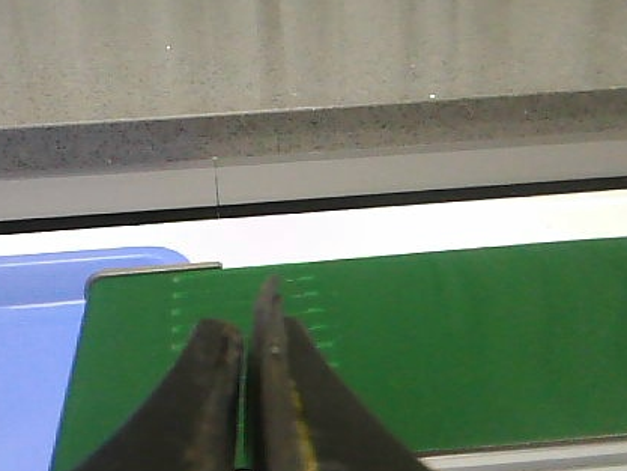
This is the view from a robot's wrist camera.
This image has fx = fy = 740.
Input: What is the distance between the camera and the green belt seen at (489, 334)? [cm] A rough figure will do.
Output: Roughly 38 centimetres from the viewpoint.
Input: For this image, determine the depth of the spot at (333, 298). [cm] A rough figure will do.
Output: Depth: 41 centimetres.
Input: i need the depth for the spot at (66, 226)
[cm] A rough figure will do.
Output: 61 centimetres from the camera.
